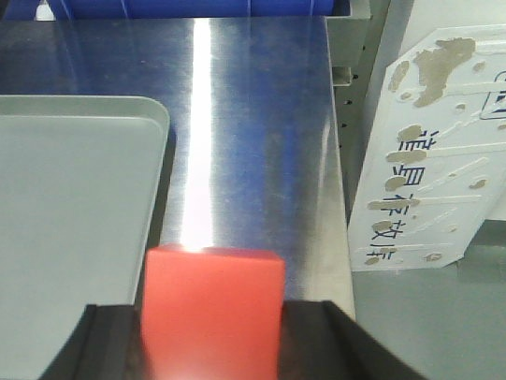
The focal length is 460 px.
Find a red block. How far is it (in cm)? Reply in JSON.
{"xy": [211, 309], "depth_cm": 10.2}
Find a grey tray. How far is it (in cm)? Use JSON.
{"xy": [33, 189], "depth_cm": 36.6}
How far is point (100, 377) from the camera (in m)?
0.082
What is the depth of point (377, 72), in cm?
75.7
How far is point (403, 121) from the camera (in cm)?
79.4
